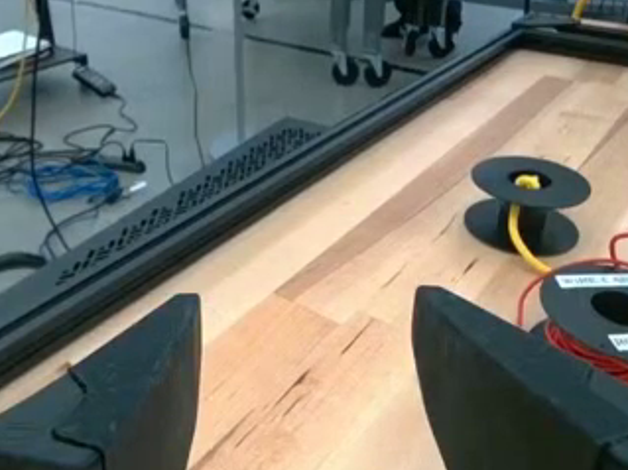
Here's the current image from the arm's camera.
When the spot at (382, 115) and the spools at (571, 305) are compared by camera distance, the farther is the spot at (382, 115).
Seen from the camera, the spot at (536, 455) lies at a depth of 0.073 metres.
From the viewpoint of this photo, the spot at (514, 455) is 0.077 metres away.
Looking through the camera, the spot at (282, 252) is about 0.385 metres away.
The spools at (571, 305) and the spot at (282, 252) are 0.161 metres apart.
